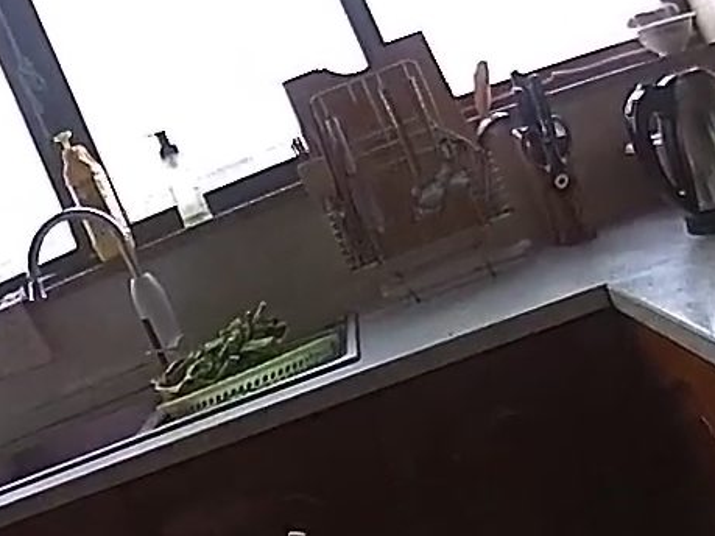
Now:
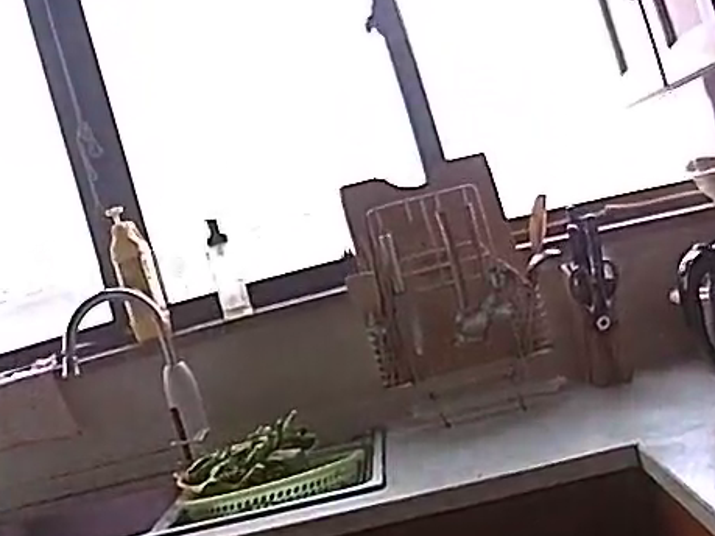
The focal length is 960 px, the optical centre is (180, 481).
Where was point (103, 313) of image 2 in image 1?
[64, 238]
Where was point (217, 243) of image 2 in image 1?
[169, 155]
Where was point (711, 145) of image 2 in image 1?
[649, 1]
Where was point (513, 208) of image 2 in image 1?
[458, 86]
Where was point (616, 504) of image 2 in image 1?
[592, 350]
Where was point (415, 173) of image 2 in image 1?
[356, 62]
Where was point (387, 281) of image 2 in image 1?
[338, 164]
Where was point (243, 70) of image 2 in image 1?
out of view
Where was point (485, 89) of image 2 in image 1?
out of view
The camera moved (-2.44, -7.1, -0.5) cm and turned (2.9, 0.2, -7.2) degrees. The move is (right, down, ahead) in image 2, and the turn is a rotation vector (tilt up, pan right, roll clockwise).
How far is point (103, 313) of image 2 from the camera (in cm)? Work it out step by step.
In image 1: (64, 238)
Lens distortion: too large to triangulate
Depth by eye ≈ 175.7 cm
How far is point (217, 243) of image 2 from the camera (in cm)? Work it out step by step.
In image 1: (169, 155)
Lens distortion: too large to triangulate
Depth by eye ≈ 166.6 cm
